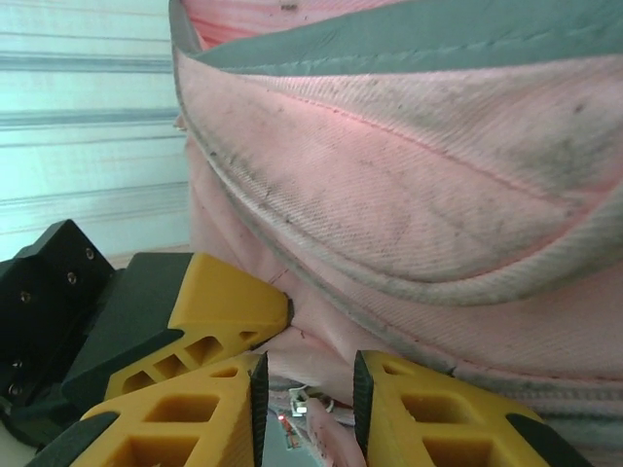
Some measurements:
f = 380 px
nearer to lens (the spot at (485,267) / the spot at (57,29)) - the spot at (485,267)
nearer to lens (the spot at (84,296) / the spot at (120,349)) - the spot at (120,349)
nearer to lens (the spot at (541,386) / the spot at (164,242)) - the spot at (541,386)
